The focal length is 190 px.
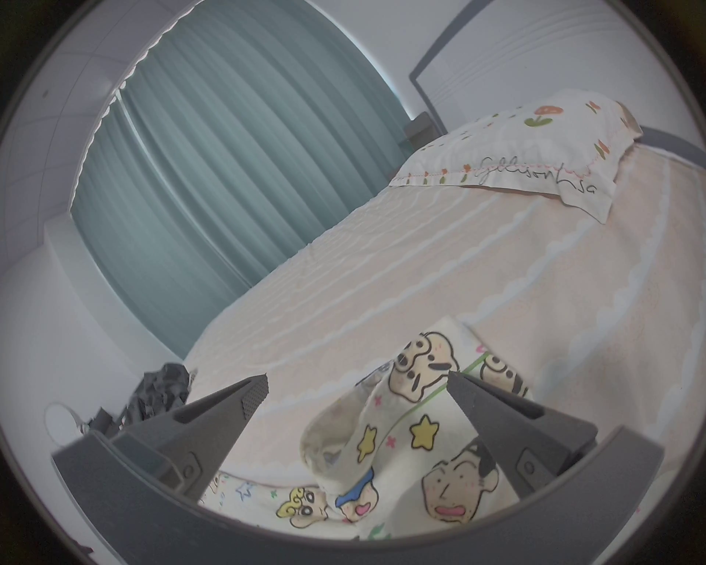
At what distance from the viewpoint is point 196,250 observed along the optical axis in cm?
123.4

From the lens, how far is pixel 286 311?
410mm

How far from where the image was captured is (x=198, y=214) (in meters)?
1.124

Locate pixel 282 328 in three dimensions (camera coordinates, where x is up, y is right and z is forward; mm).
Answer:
(-89, -139, 358)

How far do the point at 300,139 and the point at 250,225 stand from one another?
669 mm

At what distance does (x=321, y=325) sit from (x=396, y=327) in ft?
0.422

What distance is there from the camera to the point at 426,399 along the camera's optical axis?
106mm

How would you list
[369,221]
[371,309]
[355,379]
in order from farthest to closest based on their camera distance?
[369,221]
[371,309]
[355,379]

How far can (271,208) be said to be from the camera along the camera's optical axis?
1187 millimetres

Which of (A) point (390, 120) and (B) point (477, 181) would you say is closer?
(B) point (477, 181)

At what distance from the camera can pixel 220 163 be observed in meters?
0.994

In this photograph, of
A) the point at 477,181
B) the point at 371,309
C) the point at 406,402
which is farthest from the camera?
the point at 477,181

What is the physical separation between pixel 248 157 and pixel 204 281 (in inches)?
41.01

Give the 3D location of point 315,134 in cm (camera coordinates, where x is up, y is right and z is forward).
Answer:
(94.7, -23.5, 101.3)

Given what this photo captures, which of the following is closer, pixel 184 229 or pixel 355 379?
pixel 355 379

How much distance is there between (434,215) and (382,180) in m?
1.062

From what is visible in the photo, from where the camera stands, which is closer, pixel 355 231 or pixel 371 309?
pixel 371 309

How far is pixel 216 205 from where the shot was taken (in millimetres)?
1120

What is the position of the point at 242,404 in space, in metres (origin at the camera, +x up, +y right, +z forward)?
(-0.051, -0.046, 0.065)

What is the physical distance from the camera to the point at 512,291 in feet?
0.430

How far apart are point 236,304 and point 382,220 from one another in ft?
3.299

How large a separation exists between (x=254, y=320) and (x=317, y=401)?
43.9cm

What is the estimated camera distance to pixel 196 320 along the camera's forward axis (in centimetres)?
154.0
